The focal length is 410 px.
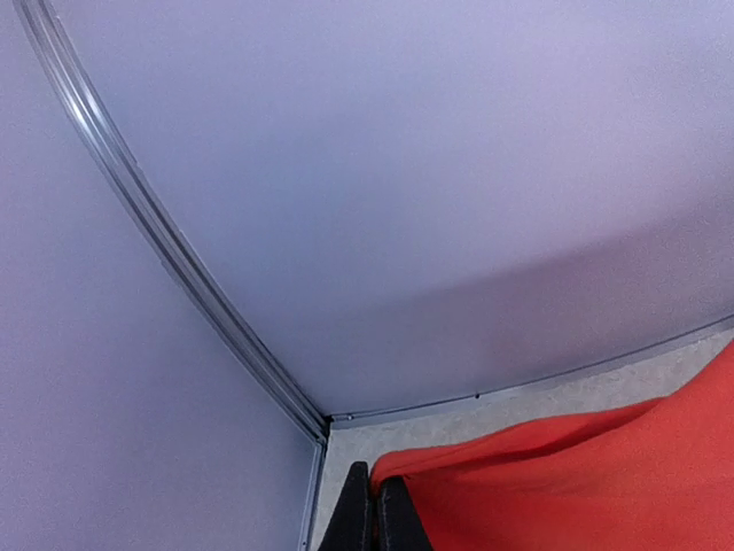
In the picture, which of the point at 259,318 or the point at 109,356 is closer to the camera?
the point at 109,356

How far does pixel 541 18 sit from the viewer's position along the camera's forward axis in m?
0.298

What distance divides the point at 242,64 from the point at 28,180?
0.245 metres

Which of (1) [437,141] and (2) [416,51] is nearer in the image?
(2) [416,51]

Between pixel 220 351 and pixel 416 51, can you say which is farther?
pixel 220 351

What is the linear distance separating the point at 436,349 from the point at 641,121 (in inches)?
15.47

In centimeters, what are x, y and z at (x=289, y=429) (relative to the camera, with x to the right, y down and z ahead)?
(-12.8, 25.0, 61.9)

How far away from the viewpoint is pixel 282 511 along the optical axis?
20.78 inches

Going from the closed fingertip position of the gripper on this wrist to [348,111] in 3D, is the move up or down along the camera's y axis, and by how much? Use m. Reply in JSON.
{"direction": "up", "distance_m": 0.211}

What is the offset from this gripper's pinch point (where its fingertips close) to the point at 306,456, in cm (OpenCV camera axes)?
(-10.5, 25.5, 54.3)

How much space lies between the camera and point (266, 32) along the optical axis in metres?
0.330

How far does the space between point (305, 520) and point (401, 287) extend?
1.316 feet

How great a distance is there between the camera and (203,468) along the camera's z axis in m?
0.421

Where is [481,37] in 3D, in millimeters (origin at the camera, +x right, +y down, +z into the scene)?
(103, -219, 318)

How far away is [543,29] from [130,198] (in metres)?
0.479

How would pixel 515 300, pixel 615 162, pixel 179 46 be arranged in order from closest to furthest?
pixel 179 46
pixel 615 162
pixel 515 300

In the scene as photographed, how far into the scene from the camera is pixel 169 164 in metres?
0.421

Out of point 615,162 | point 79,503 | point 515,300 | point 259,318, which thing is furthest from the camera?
point 259,318

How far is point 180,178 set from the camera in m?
0.431

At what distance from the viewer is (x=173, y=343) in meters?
0.445

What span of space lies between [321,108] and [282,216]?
134mm

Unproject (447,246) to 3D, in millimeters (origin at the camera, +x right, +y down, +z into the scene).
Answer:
(90, -34, 454)

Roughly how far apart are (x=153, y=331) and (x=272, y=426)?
0.828ft

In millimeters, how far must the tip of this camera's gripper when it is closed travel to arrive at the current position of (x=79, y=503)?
341

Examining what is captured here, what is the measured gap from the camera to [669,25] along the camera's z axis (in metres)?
0.271

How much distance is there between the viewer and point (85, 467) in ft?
0.913

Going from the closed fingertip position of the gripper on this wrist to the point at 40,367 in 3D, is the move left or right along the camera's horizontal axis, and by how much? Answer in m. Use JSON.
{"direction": "left", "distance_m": 0.290}
